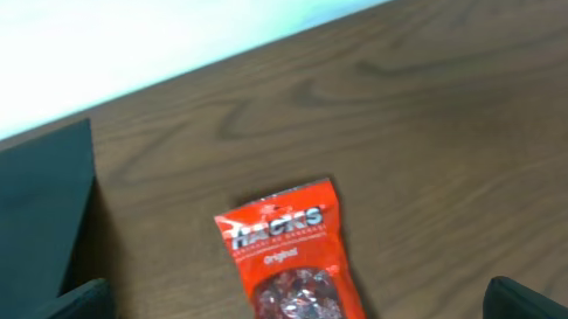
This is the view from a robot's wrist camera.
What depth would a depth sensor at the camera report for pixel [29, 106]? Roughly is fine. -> ~0.48 metres.
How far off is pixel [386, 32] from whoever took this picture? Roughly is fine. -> ~0.42 metres.
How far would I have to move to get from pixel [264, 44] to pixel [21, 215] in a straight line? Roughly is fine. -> ~0.34 metres.
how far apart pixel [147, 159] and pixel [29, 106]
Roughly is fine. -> ~0.19 metres.
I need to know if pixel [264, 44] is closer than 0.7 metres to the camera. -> Yep.
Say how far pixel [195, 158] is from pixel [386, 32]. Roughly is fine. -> ~0.25 metres.
